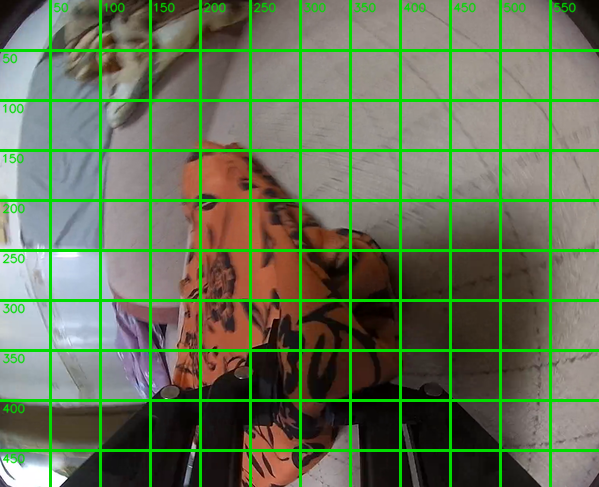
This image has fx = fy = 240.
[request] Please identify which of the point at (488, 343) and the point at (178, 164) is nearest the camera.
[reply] the point at (488, 343)
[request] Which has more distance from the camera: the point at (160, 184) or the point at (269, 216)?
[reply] the point at (160, 184)
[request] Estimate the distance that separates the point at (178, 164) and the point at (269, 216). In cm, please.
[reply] about 37.4 cm
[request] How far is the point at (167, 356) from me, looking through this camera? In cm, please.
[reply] about 63.5 cm
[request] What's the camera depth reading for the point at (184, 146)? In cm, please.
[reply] about 39.8 cm
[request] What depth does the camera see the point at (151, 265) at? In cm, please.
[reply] about 48.3 cm
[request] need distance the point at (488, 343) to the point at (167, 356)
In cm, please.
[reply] about 82.0 cm
